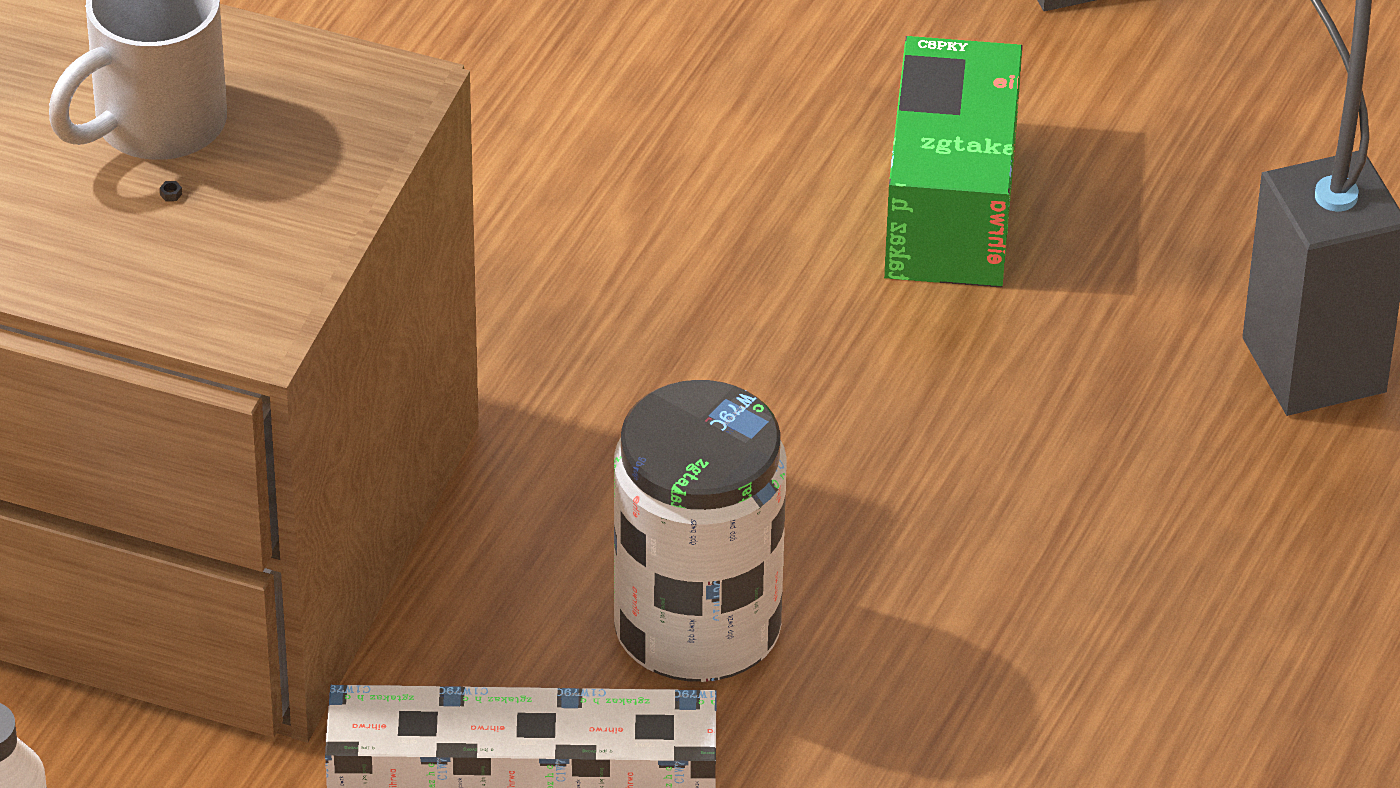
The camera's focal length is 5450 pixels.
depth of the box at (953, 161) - 3.00 m
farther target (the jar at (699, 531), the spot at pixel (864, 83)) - The spot at pixel (864, 83)
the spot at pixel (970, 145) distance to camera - 3.01 m
